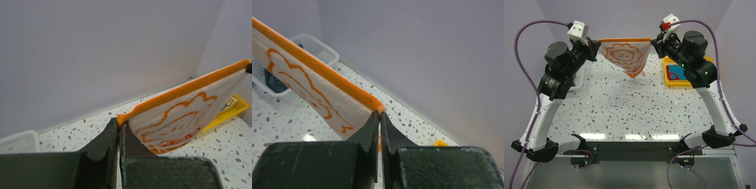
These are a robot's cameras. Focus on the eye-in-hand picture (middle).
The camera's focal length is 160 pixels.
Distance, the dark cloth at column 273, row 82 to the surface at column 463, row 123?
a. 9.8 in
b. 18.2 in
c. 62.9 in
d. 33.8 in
d
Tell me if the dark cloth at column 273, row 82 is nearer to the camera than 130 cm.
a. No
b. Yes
b
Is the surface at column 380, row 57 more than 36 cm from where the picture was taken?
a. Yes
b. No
a
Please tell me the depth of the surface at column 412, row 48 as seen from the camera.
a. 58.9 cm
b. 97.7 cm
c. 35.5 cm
a
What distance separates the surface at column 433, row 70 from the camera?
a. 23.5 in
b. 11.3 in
a
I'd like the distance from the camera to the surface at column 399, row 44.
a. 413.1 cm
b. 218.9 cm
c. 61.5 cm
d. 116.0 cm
c
